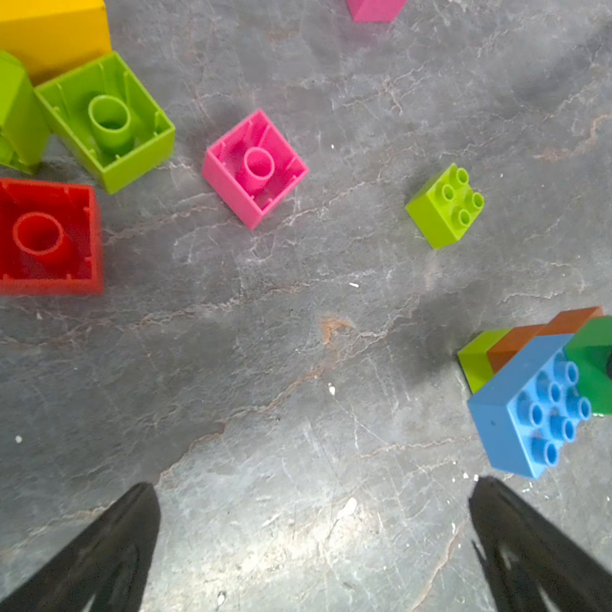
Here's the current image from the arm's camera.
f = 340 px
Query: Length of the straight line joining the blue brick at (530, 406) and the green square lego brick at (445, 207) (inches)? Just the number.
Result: 4.2
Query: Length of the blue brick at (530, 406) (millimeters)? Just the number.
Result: 55
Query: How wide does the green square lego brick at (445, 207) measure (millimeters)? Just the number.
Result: 37
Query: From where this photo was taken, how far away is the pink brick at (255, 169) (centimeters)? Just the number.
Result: 15.2
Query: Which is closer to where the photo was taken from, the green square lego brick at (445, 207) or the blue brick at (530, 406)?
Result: blue brick
